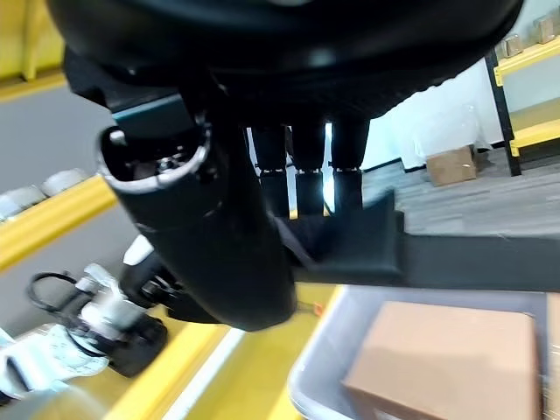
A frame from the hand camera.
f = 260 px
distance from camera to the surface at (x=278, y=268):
8.5 centimetres
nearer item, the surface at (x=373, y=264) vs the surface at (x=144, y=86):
the surface at (x=144, y=86)
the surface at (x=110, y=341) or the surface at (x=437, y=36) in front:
the surface at (x=437, y=36)
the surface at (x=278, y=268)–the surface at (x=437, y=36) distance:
6.8 centimetres
